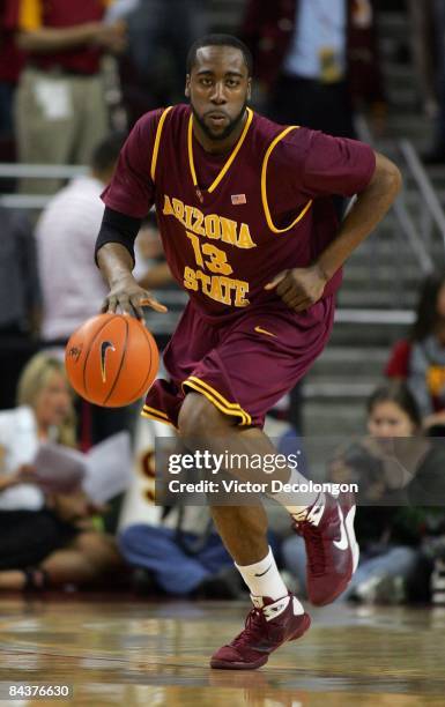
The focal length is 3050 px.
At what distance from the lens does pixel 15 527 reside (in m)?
17.0

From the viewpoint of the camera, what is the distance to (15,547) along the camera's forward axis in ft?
55.6

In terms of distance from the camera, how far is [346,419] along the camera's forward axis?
2084 cm

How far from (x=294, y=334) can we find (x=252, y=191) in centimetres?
55

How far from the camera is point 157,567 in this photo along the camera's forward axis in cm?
1696

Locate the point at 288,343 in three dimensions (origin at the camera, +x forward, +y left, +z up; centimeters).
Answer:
(1080, -23, 3)

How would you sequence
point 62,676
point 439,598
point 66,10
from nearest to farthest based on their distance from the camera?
point 62,676 < point 439,598 < point 66,10

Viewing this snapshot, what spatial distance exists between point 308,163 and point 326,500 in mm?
1431

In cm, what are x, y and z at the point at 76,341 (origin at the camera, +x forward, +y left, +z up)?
(1058, 51, 4)

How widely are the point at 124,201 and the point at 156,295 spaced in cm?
973

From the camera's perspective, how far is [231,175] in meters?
10.7

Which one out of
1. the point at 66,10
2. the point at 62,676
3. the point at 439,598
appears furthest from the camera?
the point at 66,10

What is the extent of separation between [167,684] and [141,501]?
801cm

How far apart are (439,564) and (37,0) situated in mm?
6180

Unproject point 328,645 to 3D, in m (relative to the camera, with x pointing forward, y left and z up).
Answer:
(12.29, -0.43, -1.18)

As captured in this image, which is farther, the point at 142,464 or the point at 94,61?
the point at 94,61

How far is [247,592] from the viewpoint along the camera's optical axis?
16916mm

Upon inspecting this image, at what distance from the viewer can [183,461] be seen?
14962mm

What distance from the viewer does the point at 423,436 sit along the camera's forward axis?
16.4 meters

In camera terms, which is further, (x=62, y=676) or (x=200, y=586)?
(x=200, y=586)

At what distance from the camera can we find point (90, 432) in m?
18.3

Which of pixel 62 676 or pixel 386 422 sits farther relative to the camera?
pixel 386 422

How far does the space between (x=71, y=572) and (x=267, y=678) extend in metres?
7.30
